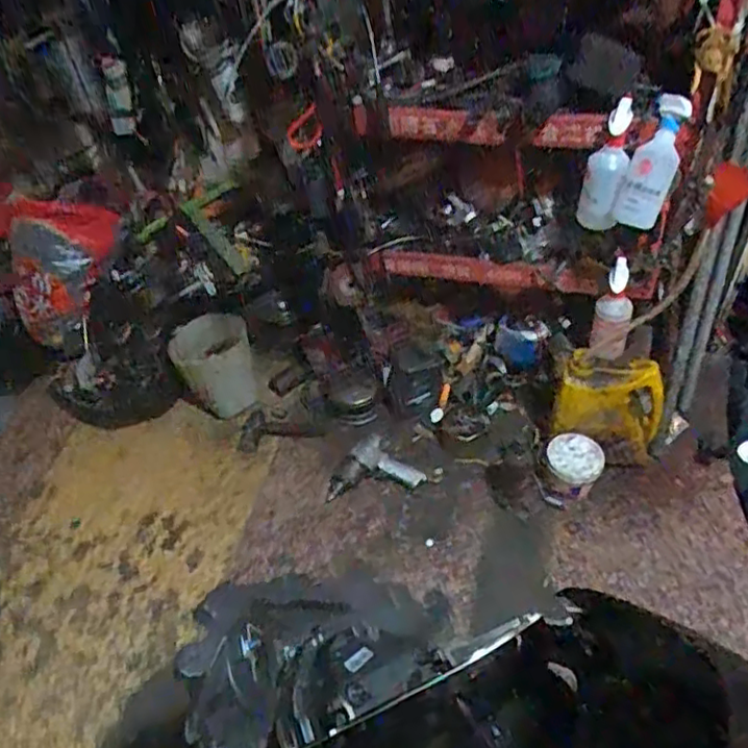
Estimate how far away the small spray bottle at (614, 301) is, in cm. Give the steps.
Edge pixels: (626, 257), (602, 359)
True size ~ 21.9 cm
Size in the image = sqrt((626 - 602)**2 + (359 - 257)**2) = 105 px
Focal length ~ 670 px
Depth = focal length * true size / size in the image = 670 * 21.9 / 105 = 139.7 cm
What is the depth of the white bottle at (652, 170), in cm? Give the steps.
Edge pixels: (679, 95), (631, 227)
True size ~ 24.6 cm
Size in the image = sqrt((679 - 631)**2 + (227 - 95)**2) = 140 px
Depth = focal length * true size / size in the image = 670 * 24.6 / 140 = 117.7 cm
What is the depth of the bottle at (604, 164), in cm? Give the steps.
Edge pixels: (623, 96), (593, 231)
True size ~ 24.9 cm
Size in the image = sqrt((623 - 593)**2 + (231 - 96)**2) = 138 px
Depth = focal length * true size / size in the image = 670 * 24.9 / 138 = 120.9 cm
